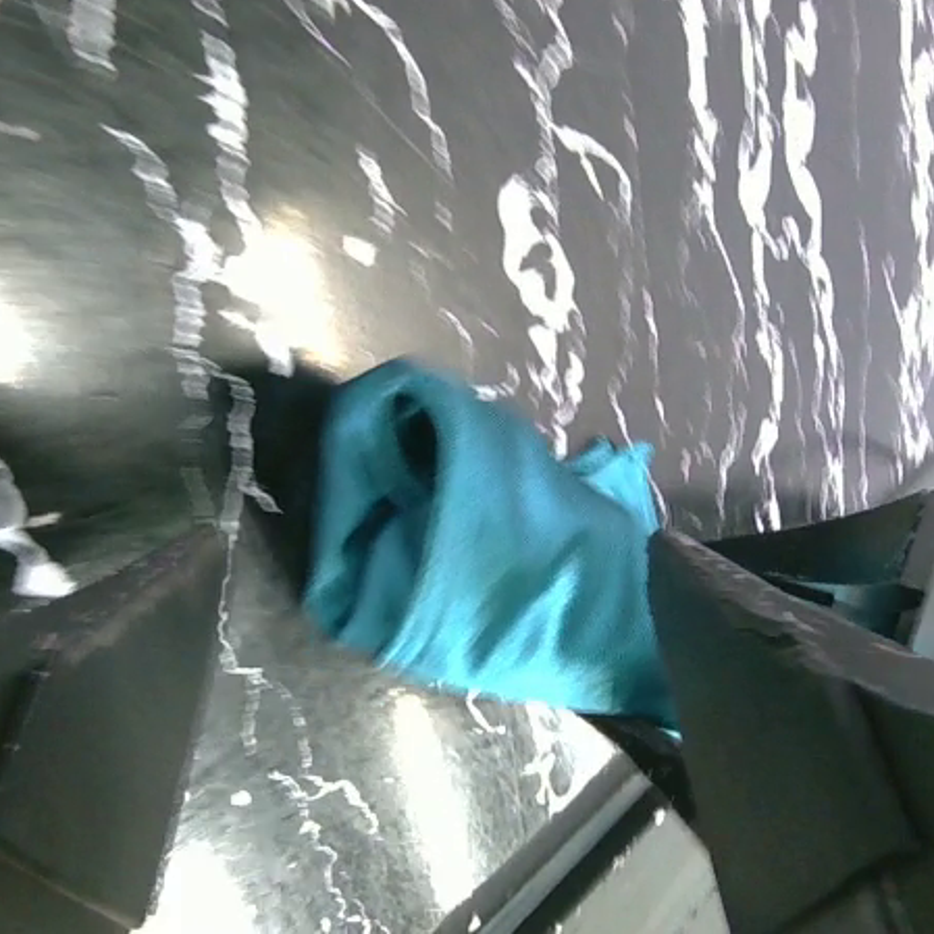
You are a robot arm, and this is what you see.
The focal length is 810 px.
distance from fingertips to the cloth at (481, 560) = 3.6cm
